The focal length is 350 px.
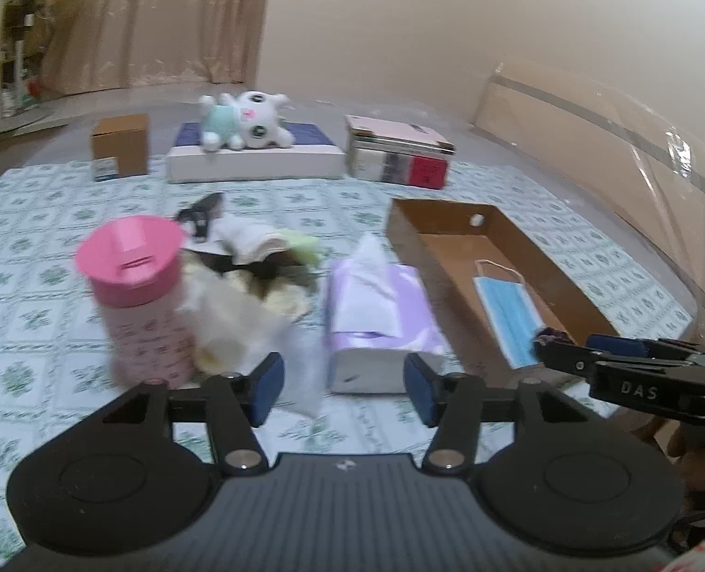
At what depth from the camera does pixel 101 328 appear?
0.991 ft

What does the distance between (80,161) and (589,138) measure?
5.835 feet

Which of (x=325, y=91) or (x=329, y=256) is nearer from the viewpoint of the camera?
(x=329, y=256)

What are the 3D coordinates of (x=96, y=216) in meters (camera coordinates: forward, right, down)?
(0.455, -0.425, -0.113)

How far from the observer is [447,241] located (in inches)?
22.51

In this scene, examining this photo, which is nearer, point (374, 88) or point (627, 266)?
point (627, 266)

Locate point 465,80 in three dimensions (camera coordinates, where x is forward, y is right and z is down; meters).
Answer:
(1.559, 0.616, -1.103)

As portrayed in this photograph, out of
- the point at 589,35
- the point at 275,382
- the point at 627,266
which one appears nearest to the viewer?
the point at 275,382

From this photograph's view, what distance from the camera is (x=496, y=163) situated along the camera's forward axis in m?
1.133

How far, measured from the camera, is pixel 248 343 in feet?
0.926

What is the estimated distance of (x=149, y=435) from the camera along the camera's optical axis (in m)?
0.061

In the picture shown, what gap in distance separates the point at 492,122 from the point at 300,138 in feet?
4.522

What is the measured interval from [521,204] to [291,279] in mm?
701

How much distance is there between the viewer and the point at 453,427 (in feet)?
0.236

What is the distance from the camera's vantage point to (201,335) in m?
0.256

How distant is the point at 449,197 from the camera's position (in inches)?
29.18

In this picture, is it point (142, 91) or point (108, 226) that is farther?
point (142, 91)

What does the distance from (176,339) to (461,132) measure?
5.193 ft

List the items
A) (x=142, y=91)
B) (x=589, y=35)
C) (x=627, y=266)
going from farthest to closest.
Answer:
(x=142, y=91), (x=589, y=35), (x=627, y=266)

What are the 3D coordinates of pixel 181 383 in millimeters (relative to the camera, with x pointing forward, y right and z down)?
(283, -157, 91)

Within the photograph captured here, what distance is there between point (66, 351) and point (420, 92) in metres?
1.765

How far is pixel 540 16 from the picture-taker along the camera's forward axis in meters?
1.192

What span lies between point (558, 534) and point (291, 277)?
0.409 metres
